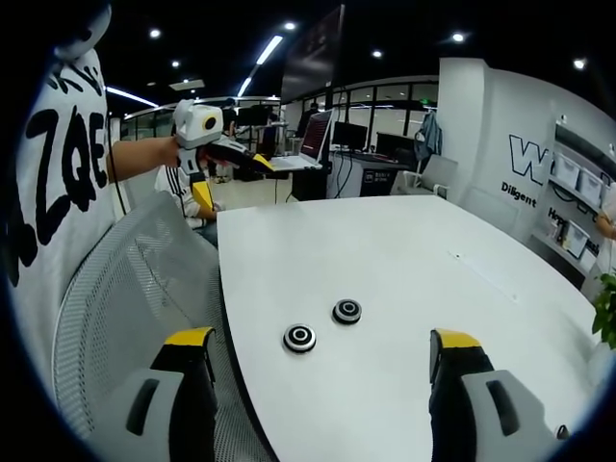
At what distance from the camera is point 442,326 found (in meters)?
0.281

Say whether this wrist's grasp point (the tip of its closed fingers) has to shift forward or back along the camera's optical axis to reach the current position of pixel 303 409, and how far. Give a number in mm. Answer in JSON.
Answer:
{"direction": "forward", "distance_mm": 44}

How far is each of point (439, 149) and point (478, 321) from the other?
2429 millimetres

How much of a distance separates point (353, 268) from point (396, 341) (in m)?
0.185

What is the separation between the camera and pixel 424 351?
24.0 centimetres

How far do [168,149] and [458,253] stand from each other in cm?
74.8

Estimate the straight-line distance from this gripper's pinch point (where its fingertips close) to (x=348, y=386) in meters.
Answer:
0.147

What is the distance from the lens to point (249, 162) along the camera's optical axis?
1.025ft

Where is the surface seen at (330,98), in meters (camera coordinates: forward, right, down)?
(0.711, 0.053, -0.578)

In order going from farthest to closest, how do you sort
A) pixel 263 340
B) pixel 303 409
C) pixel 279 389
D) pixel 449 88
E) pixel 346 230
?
1. pixel 449 88
2. pixel 346 230
3. pixel 263 340
4. pixel 279 389
5. pixel 303 409

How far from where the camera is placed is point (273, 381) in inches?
7.81

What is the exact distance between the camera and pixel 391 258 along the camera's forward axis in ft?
1.510

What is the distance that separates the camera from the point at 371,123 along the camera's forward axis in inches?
154.59

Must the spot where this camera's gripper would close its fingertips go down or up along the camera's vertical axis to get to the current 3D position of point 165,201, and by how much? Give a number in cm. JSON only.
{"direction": "up", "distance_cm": 12.0}

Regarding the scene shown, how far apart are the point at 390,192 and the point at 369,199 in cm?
182.1

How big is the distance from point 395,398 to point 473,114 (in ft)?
8.915

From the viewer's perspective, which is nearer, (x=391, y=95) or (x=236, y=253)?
(x=236, y=253)

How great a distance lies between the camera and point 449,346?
2.93 inches

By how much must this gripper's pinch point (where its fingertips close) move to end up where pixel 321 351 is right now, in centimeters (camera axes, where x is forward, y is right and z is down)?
(11.9, 0.1, 9.3)

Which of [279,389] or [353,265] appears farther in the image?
[353,265]

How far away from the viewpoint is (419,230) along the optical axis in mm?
617

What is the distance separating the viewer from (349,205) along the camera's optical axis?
0.748m

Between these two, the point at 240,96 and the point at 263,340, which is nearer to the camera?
the point at 263,340

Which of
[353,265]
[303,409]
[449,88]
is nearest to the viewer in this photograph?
[303,409]

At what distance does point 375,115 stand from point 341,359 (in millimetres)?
4689

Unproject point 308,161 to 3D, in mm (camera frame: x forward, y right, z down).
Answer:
(860, -42, -335)

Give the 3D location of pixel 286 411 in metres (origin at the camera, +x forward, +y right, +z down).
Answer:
(0.165, -0.036, 0.197)
